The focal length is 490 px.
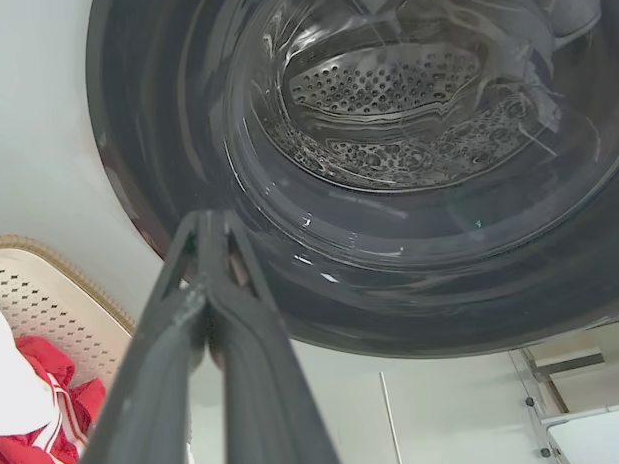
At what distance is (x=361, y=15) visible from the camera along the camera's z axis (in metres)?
0.388

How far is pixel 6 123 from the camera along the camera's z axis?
394mm

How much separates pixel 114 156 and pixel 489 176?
1.084 feet

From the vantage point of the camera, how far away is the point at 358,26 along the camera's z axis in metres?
0.394

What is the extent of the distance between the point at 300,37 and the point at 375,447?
119.1 centimetres

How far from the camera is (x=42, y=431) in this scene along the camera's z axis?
413mm

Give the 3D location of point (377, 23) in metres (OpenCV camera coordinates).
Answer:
(0.053, -0.164, 0.393)

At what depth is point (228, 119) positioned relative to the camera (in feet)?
1.326

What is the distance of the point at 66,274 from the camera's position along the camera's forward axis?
0.432m

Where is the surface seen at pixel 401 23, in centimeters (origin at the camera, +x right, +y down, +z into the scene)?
(7.0, -16.2, 39.2)

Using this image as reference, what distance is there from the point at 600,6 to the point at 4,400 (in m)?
0.534

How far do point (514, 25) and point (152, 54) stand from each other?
10.44 inches

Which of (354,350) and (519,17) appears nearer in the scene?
(519,17)

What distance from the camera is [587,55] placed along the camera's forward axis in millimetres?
380

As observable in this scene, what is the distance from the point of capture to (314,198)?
48.6 cm

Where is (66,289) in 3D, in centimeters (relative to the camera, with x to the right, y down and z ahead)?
(-23.5, 5.8, 44.4)

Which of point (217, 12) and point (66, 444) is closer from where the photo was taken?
point (217, 12)

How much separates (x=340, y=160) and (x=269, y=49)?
133mm

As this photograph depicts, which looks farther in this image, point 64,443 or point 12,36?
point 64,443

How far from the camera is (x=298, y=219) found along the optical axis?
0.480m

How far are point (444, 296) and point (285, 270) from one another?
15.5 cm
